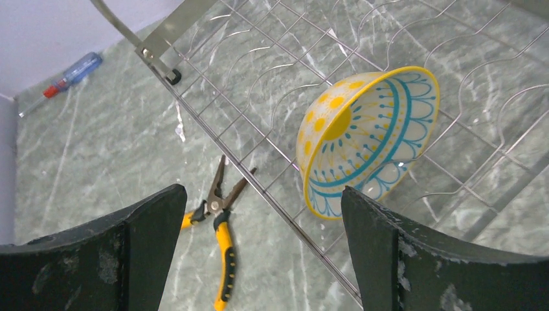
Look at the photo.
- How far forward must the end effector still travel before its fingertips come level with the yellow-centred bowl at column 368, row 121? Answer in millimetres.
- 98 millimetres along the approach axis.
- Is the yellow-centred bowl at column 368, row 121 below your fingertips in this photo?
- No.
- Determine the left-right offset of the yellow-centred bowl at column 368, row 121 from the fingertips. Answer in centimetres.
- Just about 8.8 centimetres right.
